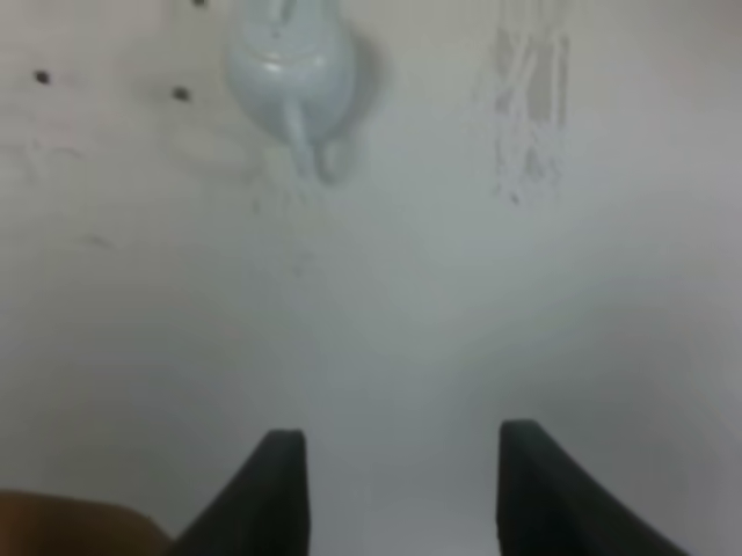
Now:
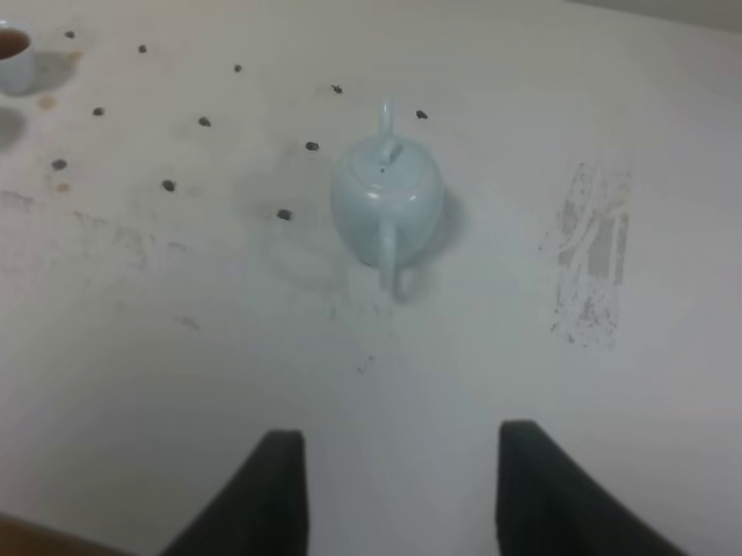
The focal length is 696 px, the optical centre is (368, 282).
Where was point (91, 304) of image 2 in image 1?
out of view
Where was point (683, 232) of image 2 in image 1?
[630, 51]
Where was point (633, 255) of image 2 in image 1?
[576, 87]
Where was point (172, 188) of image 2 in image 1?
[45, 79]
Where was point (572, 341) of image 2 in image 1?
[515, 199]
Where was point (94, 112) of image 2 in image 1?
out of view
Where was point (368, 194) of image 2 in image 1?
[265, 66]
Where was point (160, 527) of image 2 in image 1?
[104, 467]
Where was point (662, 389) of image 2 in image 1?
[612, 239]
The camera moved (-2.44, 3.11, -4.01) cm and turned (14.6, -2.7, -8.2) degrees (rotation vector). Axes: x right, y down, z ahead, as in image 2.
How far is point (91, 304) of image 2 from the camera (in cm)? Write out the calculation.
Same point in image 1: out of view, so can't triangulate
Depth: about 43.4 cm
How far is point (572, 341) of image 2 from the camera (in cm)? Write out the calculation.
Same point in image 1: (515, 199)
Lens distortion: small
With the camera's turn undone = (515, 199) rotated by (-14.6, 2.7, 8.2) degrees = (548, 402)
Shift in y = 402 - 341 = 61 px
Pixels from centre = 402 - 282 = 120 px
Depth = (focal length * move down - pixels from centre * move ahead) / shift = (696 * 3.11 - 120 * (-4.01)) / 61 = (2164.56 - (-481.2)) / 61 = 2645.76 / 61 = 43.4 cm
